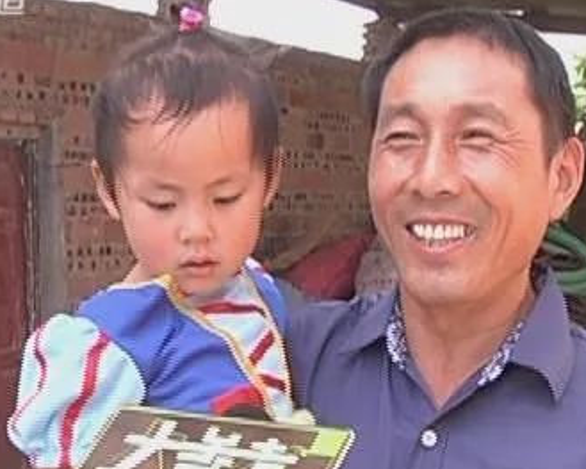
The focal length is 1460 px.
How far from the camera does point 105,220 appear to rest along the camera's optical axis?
7043mm

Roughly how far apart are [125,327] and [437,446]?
1.41 ft

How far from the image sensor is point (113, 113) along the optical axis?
1.87m

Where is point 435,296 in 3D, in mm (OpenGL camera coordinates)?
(144, -63, -1483)

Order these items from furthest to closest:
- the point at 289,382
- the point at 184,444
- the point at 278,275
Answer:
the point at 278,275 → the point at 289,382 → the point at 184,444

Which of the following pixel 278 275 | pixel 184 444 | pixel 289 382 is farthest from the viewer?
pixel 278 275

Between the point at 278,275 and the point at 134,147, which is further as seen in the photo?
the point at 278,275

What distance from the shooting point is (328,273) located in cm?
792

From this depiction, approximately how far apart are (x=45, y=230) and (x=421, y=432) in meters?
5.44

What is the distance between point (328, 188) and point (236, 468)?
25.6ft

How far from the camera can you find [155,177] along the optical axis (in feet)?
5.98

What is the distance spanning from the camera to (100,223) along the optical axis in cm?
701

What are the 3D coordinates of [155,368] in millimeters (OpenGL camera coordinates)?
(-159, -155, -1694)

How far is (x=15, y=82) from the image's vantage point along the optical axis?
21.0ft

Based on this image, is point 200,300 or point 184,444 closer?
point 184,444

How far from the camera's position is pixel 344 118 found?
9.36 m

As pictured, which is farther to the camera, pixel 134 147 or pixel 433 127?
pixel 134 147

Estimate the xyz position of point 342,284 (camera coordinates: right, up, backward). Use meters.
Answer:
(0.27, -0.27, -7.87)

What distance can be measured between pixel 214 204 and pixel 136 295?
165 millimetres

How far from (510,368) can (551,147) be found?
0.78 feet

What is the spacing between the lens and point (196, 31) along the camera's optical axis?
195 centimetres

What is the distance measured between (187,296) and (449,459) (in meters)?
0.48

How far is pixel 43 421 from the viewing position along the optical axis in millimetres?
1664
